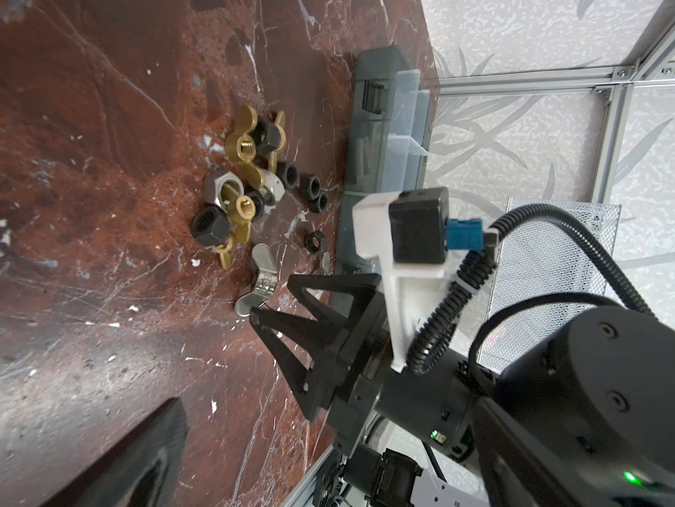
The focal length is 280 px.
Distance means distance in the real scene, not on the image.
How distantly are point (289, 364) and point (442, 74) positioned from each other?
0.78m

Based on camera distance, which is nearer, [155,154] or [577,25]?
[155,154]

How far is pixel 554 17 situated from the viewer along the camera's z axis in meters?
0.52

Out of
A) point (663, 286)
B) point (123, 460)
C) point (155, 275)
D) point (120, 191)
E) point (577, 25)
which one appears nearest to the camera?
point (123, 460)

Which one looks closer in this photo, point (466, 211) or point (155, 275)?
point (155, 275)

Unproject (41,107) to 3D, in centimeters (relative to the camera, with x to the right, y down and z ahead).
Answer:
(-11.7, -5.4, 10.9)

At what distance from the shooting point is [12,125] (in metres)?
0.10

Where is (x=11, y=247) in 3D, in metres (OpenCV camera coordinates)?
(-0.129, -0.002, 0.108)

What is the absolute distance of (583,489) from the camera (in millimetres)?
63

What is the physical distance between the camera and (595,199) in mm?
621

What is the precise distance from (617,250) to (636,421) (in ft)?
2.38

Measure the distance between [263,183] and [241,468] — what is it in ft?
0.82

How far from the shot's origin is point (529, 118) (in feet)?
2.25

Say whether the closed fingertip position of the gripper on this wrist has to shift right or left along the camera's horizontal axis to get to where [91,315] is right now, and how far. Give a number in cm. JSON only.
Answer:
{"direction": "left", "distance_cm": 11.9}

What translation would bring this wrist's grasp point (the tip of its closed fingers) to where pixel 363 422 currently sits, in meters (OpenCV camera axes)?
(0.016, 0.035, 0.059)

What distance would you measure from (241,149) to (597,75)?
79.6 cm

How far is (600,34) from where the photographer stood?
21.12 inches

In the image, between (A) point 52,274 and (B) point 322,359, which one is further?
(B) point 322,359

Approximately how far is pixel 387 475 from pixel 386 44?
0.61 m

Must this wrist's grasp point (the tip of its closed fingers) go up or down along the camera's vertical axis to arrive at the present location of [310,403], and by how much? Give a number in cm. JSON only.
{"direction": "down", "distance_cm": 3.8}

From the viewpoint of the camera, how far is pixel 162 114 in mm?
149

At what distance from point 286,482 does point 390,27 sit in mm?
575

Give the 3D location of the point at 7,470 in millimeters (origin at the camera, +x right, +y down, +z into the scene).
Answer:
(-143, 88, 118)

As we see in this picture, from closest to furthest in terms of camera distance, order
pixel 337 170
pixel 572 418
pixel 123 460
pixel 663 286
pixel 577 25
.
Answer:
pixel 123 460, pixel 572 418, pixel 337 170, pixel 577 25, pixel 663 286

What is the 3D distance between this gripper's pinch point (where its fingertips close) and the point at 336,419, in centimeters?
7.8

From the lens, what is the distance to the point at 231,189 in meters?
0.18

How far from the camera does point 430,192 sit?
0.14 meters
